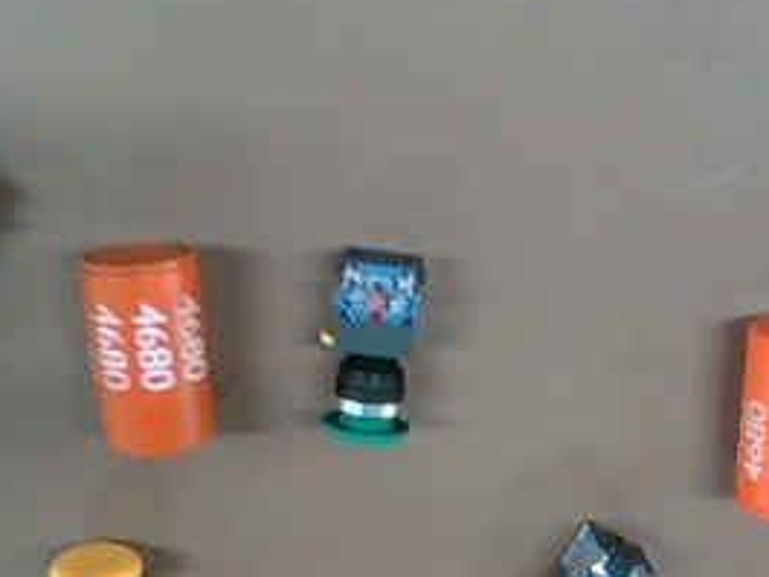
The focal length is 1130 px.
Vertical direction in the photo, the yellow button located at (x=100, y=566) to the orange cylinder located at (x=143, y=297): up.
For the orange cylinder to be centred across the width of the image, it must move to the right.
